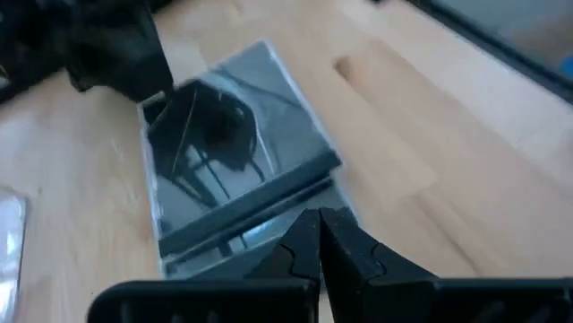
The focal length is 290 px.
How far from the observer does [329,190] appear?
0.187 meters

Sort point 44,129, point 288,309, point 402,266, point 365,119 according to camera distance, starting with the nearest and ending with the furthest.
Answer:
1. point 288,309
2. point 402,266
3. point 365,119
4. point 44,129

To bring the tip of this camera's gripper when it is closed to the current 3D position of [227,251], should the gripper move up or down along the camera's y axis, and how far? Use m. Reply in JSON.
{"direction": "down", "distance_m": 0.033}

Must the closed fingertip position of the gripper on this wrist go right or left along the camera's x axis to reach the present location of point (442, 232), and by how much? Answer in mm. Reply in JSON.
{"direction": "right", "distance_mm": 76}

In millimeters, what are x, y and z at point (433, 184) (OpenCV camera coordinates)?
(88, 12, 176)

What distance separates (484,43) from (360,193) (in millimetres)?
149

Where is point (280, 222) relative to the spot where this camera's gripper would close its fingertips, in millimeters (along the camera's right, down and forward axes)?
(-15, 16, 68)

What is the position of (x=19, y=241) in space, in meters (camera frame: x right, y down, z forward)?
(-0.236, 0.067, 0.251)

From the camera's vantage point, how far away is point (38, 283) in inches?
8.82

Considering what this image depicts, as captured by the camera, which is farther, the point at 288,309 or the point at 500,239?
the point at 500,239

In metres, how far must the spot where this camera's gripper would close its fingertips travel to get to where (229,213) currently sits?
0.081

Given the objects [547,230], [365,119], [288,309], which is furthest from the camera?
[365,119]

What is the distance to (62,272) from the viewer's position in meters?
0.222

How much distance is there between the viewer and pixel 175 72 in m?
0.308

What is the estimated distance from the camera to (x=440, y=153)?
183 millimetres

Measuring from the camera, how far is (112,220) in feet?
0.767

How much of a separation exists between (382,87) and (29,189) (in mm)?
343

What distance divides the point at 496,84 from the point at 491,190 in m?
0.080

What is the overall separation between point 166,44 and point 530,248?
0.379 meters

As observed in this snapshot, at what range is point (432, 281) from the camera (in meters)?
0.036

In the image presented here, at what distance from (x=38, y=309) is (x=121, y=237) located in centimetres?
7.6

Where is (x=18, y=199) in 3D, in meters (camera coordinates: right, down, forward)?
(-0.264, 0.034, 0.280)

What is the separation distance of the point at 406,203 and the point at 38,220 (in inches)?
12.14

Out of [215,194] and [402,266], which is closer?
[402,266]

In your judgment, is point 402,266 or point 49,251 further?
point 49,251

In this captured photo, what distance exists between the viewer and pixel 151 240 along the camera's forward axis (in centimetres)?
21.4

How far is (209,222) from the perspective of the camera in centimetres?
17.6
